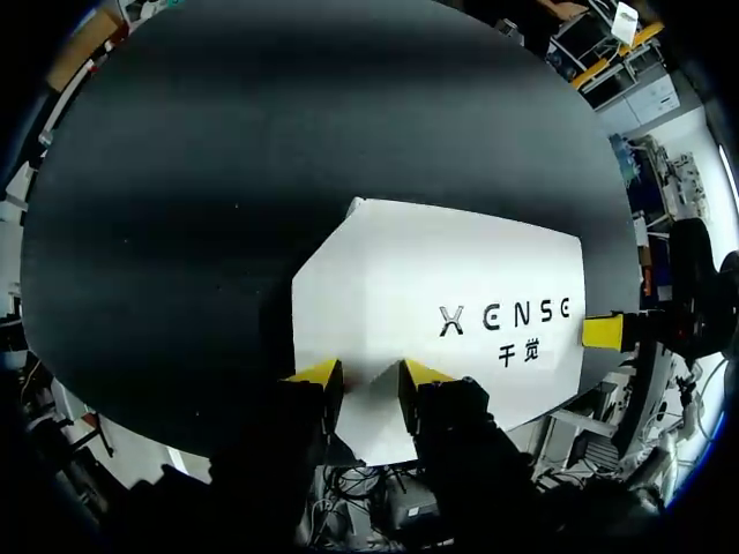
The white card at (462, 290): less than 0.081 meters from camera? (yes/no)
No
Which is further into the scene, the spot at (443, 90) or the spot at (394, 428)?
My answer is the spot at (443, 90).
How far away does the spot at (364, 368) sit from the point where this was shot? A rough figure will do.
Roughly 0.10 meters from the viewpoint.
Estimate the distance between the camera and the spot at (515, 255). A rough figure will do.
Roughly 0.13 meters.
What's the depth to the spot at (442, 360)? A rough figure will do.
0.11 meters from the camera.
how about the spot at (371, 117), is it farther than 0.13 meters from the camera
(yes/no)
Yes
